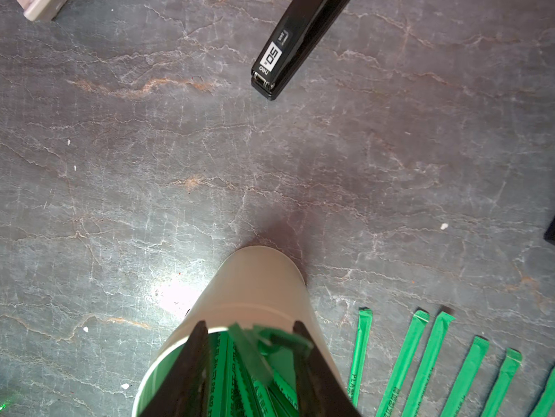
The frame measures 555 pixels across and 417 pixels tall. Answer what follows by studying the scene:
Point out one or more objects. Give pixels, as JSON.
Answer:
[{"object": "straws", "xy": [240, 382]}]

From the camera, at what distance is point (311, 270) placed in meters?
0.264

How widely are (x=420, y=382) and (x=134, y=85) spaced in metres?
0.438

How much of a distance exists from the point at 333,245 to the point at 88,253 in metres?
0.286

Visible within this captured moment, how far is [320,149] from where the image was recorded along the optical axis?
25.7cm

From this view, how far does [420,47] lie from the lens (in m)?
0.254

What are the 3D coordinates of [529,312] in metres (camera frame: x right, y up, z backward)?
(0.255, -0.099, -0.272)

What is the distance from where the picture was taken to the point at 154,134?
25.1 cm

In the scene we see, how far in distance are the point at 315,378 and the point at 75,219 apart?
1.032ft

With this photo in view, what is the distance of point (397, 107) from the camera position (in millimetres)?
257

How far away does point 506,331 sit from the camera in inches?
10.73

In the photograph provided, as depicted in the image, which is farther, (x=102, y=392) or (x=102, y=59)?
(x=102, y=392)

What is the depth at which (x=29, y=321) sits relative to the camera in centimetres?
26.0

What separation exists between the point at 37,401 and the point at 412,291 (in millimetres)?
466

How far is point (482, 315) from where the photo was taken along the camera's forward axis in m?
0.271

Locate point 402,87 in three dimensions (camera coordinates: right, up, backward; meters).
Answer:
(0.128, 0.117, -0.256)
